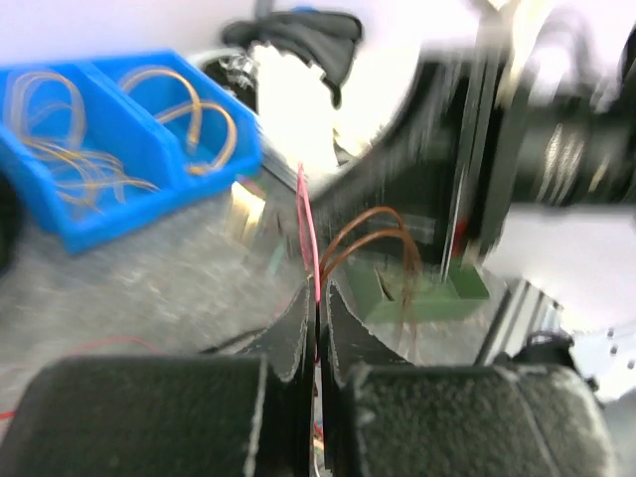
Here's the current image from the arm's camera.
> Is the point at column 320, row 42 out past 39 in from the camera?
no
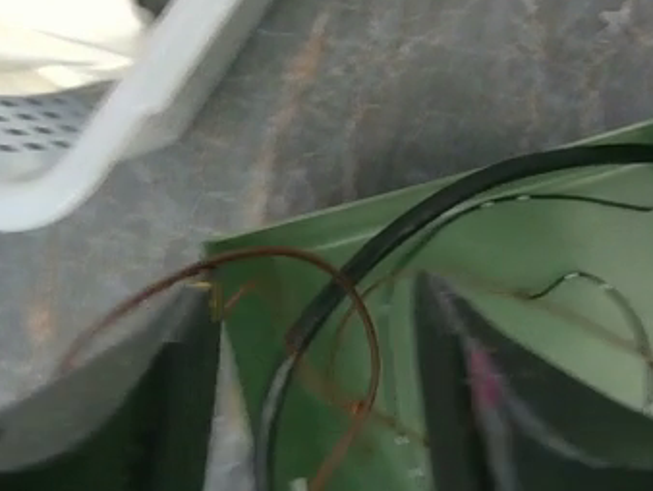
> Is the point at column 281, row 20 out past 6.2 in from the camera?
yes
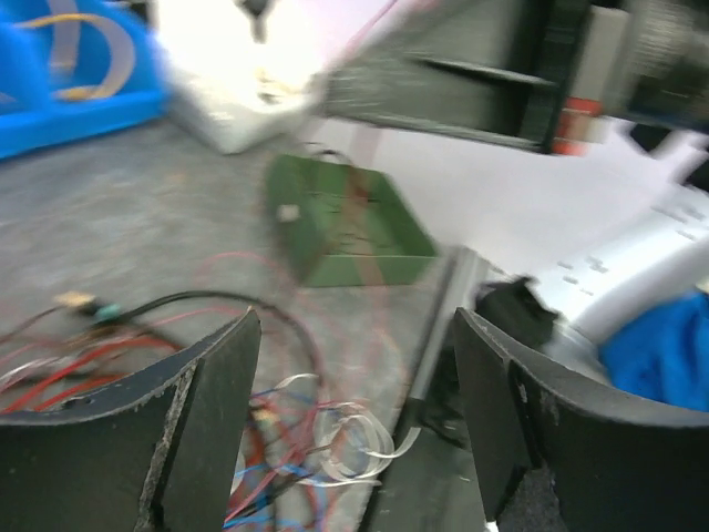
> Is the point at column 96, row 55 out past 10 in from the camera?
yes
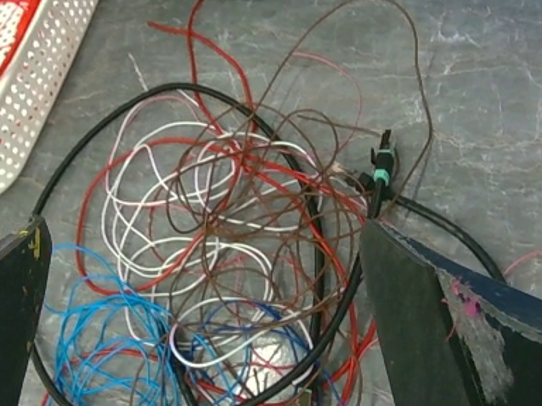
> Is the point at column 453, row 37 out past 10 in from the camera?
yes
